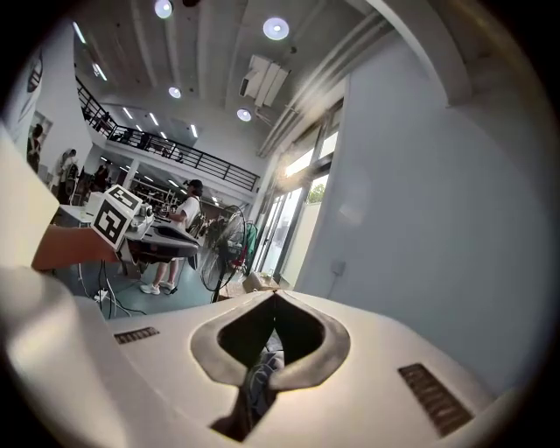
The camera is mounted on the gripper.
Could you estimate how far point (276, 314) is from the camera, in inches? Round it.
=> 4 inches
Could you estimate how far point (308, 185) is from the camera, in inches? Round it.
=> 89 inches
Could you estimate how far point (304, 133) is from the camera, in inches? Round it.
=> 137 inches
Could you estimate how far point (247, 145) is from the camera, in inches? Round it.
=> 194 inches
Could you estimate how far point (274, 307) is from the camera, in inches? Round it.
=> 4 inches
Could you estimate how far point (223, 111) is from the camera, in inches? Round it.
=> 166 inches
